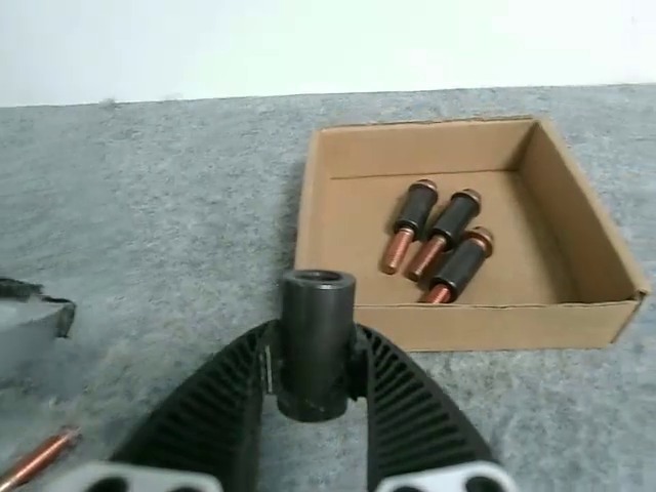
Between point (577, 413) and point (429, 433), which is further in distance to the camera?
point (577, 413)

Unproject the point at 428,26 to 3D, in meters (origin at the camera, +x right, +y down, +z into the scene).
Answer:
(0.077, -0.191, 0.402)

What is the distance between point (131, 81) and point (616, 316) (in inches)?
17.62

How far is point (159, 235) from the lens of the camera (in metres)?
0.311

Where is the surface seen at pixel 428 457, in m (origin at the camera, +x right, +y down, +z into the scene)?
(0.015, 0.037, 0.080)

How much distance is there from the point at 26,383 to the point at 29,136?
284 mm

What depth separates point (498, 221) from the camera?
0.300 m

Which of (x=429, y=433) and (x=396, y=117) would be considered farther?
(x=396, y=117)

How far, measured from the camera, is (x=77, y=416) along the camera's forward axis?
0.217 metres

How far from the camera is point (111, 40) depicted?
422mm

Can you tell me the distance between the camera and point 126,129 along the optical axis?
1.382 feet

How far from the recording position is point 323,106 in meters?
0.431

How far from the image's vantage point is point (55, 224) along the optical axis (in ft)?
1.066

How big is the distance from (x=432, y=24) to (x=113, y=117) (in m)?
0.305

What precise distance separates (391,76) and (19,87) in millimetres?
366

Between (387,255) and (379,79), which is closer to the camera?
(387,255)

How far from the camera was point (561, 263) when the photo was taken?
27.1 centimetres
